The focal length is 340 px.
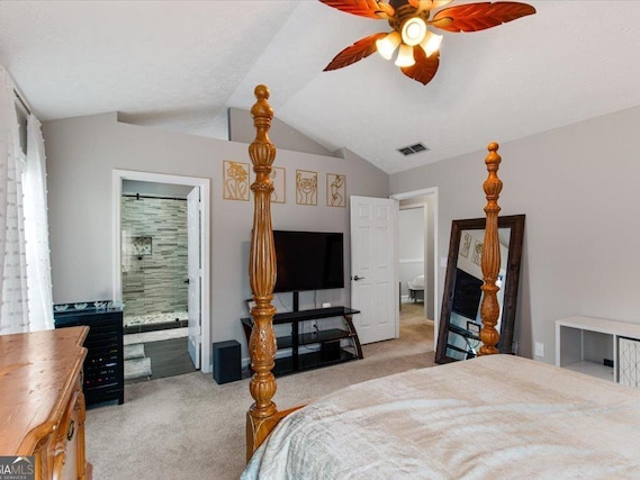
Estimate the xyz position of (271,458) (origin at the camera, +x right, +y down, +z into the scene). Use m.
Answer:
(-0.18, 0.83, 1.30)

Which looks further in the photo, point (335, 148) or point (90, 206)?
point (335, 148)

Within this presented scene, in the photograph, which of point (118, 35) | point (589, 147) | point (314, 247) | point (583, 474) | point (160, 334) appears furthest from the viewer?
point (160, 334)

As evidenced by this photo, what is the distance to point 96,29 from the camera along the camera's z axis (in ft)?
6.66

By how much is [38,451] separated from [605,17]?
3.43 m

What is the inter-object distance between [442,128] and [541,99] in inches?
39.6

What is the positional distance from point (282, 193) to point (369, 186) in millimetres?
1409

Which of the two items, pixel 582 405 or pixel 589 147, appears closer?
pixel 582 405

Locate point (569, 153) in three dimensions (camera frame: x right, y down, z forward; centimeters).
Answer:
(235, -82, 318)

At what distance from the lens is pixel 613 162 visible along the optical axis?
9.48 feet

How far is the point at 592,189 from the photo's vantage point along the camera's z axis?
9.94 feet

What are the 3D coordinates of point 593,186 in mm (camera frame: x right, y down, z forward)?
(2443, -484, 3023)

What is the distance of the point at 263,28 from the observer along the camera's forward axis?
2.58 meters

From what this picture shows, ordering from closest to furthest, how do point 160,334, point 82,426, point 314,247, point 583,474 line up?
point 583,474 < point 82,426 < point 314,247 < point 160,334

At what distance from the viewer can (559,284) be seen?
326 centimetres

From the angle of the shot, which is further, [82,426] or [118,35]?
[118,35]

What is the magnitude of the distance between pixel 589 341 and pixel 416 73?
281 cm

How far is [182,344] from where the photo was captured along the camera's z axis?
4.94m

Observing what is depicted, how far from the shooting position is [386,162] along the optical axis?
16.1ft

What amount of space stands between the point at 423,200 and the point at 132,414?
5.61 metres

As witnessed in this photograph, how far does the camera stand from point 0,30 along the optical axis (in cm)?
183

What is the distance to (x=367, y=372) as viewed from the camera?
3740mm

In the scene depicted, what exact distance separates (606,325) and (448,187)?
222 centimetres
